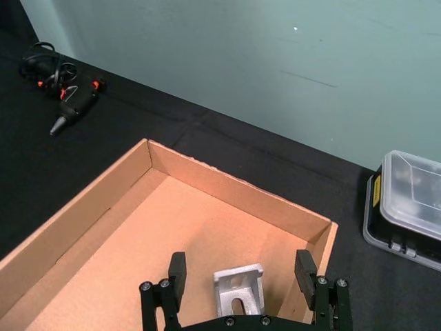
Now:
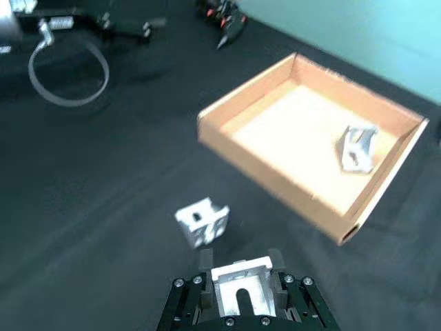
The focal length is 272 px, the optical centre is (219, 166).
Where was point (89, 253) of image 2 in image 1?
out of view
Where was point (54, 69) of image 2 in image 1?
out of view
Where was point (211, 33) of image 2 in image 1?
[50, 110]
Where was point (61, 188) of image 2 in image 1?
out of view
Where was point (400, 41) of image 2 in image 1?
[302, 73]
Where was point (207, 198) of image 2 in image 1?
out of view
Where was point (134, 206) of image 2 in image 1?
out of view
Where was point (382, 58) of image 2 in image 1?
[289, 92]
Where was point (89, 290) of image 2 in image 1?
out of view
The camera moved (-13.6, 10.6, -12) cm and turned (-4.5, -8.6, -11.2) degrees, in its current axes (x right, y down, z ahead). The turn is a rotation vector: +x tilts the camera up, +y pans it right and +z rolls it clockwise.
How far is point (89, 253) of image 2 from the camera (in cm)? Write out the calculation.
In image 1: out of view, so can't triangulate
Estimated depth ~ 24.3 cm
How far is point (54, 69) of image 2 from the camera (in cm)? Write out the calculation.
In image 1: out of view, so can't triangulate
Estimated depth ~ 40.0 cm
